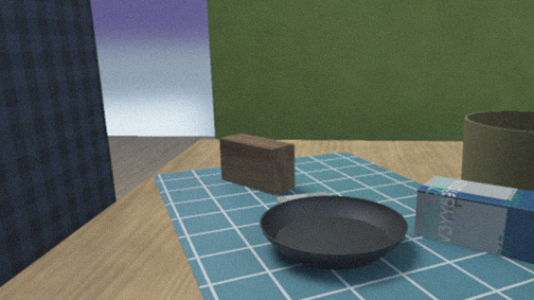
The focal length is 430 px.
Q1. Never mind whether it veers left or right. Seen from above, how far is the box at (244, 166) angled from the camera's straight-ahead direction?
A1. 45 deg

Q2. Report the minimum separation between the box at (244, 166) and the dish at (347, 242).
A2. 0.07 m

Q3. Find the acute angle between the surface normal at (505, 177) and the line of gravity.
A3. 88 deg

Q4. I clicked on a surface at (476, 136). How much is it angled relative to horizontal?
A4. 88 deg

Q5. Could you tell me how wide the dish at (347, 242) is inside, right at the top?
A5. 0.11 m

